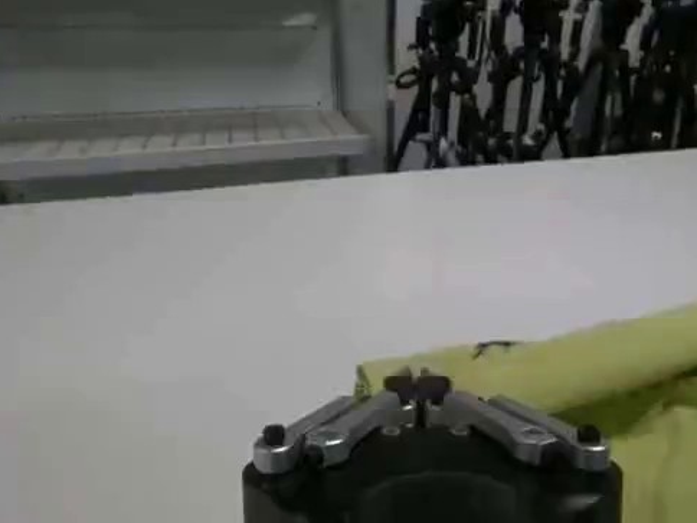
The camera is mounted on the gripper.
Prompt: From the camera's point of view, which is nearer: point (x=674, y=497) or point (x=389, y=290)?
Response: Point (x=674, y=497)

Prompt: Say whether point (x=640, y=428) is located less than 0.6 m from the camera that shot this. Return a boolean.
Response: True

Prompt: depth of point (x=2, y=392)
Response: 0.295 m

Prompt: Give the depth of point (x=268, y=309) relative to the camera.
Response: 0.365 m

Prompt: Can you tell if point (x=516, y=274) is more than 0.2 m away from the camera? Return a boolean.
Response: True

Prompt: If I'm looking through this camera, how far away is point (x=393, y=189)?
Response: 0.595 m

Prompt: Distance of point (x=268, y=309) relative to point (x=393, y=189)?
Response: 0.287 m

